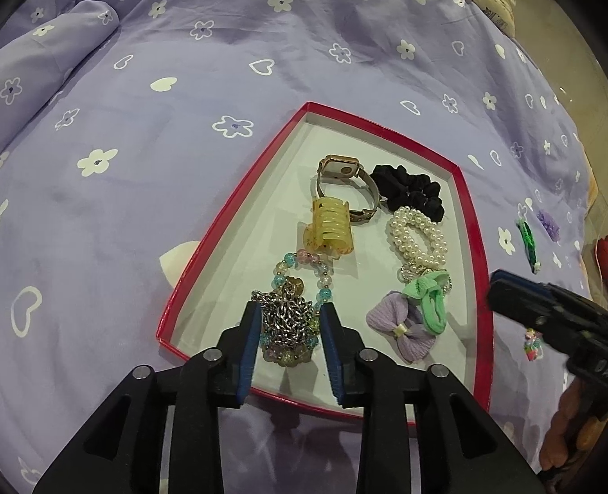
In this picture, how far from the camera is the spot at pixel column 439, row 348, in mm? 149mm
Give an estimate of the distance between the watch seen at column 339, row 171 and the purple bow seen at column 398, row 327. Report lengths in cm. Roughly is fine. 14cm
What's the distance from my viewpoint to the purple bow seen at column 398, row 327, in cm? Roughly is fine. 14cm
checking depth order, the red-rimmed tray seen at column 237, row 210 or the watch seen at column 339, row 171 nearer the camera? The red-rimmed tray
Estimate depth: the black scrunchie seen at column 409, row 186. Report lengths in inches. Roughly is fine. 9in
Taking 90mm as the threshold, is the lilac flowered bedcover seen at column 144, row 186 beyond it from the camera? Yep
